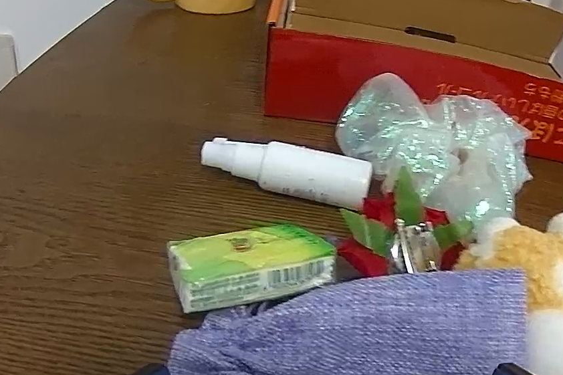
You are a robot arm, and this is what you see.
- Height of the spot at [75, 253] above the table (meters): 0.000
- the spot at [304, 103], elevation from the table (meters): 0.015
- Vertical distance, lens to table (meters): 0.188
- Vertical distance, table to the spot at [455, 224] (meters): 0.038
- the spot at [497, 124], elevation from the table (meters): 0.048
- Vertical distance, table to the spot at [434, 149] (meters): 0.048
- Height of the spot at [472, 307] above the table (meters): 0.055
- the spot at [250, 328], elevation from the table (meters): 0.032
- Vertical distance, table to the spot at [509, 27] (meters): 0.038
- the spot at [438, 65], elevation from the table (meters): 0.063
